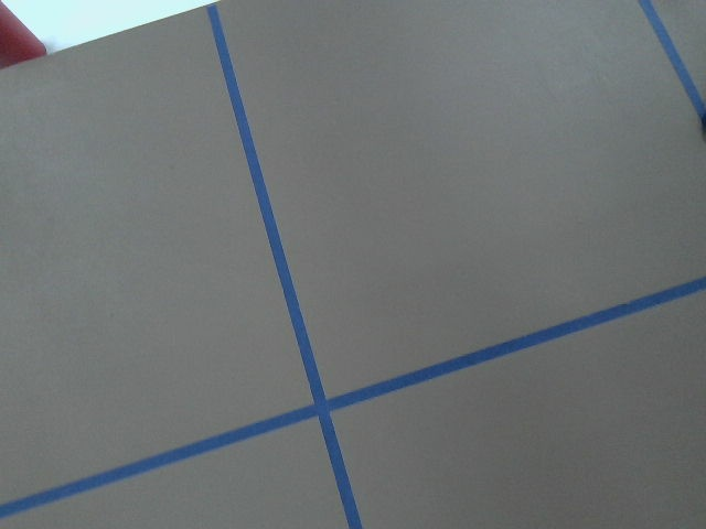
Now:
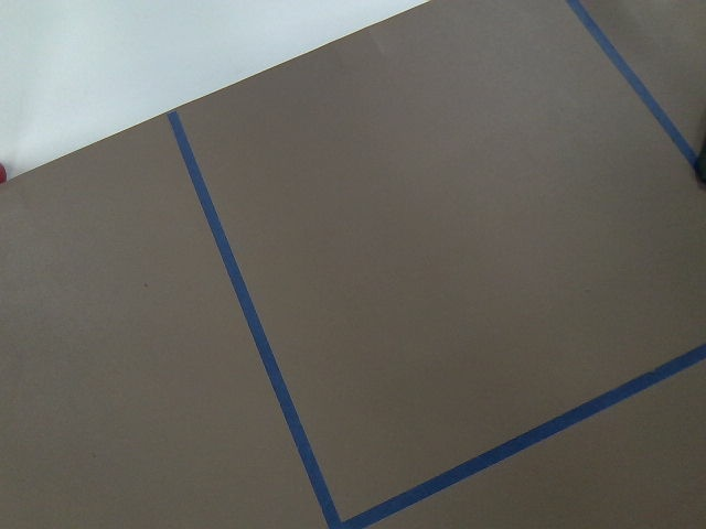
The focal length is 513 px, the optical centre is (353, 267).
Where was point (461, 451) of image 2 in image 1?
[441, 350]
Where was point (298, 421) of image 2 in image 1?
[298, 306]
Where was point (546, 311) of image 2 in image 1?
[539, 237]
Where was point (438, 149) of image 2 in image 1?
[462, 73]
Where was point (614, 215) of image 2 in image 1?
[620, 157]
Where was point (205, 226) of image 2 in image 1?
[232, 119]
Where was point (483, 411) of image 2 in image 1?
[467, 318]
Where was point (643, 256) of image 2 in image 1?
[639, 198]
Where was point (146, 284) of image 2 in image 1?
[171, 167]
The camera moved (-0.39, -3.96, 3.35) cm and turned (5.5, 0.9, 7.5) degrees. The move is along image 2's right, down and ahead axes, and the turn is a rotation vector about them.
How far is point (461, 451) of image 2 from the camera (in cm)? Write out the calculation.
In image 1: (441, 350)
Lens distortion: small
With the camera's turn undone = (441, 350) rotated by (-5.5, -0.9, -7.5) degrees = (448, 389)
Parallax in y = 389 - 451 = -62 px
Pixels from centre = 389 - 267 = 122 px
Depth = (focal length * move down - pixels from centre * move ahead) / parallax = (513 * (-3.96) - 122 * 3.35) / (-62) = (-2031.48 - 408.7) / (-62) = -2440.18 / (-62) = 39.4 cm
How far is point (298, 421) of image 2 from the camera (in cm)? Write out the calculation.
In image 1: (298, 306)
Lens distortion: small
With the camera's turn undone = (298, 306) rotated by (-5.5, -0.9, -7.5) degrees = (298, 364)
Parallax in y = 364 - 421 = -57 px
Pixels from centre = 364 - 267 = 97 px
Depth = (focal length * move down - pixels from centre * move ahead) / parallax = (513 * (-3.96) - 97 * 3.35) / (-57) = (-2031.48 - 324.95) / (-57) = -2356.43 / (-57) = 41.3 cm
